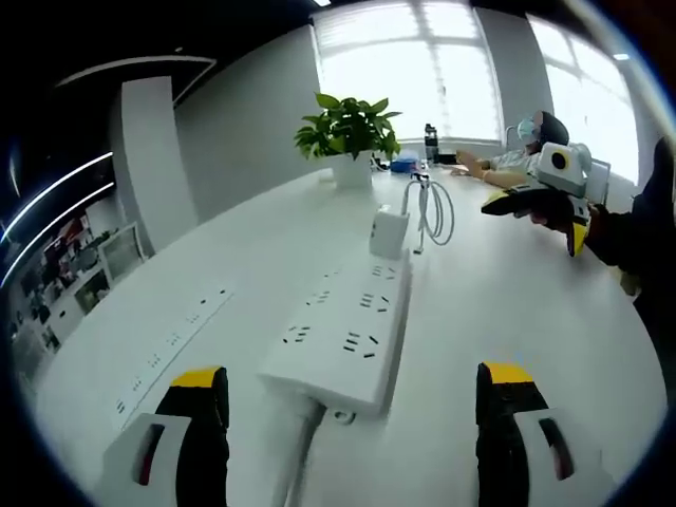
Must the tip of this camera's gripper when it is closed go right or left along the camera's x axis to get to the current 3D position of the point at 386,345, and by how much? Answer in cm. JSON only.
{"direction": "right", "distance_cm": 2.9}

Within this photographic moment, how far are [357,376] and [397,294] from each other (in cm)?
9.0

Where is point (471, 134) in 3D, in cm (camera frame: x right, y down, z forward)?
(116.7, -123.4, 160.9)

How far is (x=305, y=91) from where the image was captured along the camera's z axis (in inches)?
67.80

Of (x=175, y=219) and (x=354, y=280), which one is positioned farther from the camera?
(x=175, y=219)

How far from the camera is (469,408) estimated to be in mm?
112

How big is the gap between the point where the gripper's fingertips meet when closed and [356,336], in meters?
0.031

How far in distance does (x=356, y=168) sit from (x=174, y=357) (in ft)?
2.346

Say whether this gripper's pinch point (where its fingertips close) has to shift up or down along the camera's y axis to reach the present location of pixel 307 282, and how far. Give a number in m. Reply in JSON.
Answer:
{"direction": "up", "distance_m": 0.029}

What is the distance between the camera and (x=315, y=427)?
0.399 feet

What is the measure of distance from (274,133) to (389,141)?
194.2 centimetres

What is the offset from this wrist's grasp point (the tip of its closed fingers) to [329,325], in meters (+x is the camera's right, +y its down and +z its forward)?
(-0.012, -0.005, 0.042)

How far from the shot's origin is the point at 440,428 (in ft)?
0.347

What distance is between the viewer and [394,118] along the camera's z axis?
178.2cm

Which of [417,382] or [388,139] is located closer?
[417,382]

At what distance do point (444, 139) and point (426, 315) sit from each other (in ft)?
6.900

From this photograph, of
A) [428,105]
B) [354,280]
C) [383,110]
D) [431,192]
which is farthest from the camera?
[428,105]

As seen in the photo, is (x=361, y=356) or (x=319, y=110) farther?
(x=319, y=110)

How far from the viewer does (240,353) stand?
0.187 meters

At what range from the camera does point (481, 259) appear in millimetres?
258

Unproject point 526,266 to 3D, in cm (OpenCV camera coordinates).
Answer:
(23.3, 0.1, 22.4)

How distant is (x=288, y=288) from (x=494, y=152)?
7.337 ft

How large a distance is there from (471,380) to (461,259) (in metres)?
0.175

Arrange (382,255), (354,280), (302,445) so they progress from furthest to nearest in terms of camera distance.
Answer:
(382,255), (354,280), (302,445)

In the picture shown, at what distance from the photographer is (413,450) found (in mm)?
97

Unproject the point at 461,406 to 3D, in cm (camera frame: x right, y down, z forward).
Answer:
(7.6, 9.5, 11.5)

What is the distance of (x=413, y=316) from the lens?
199 millimetres
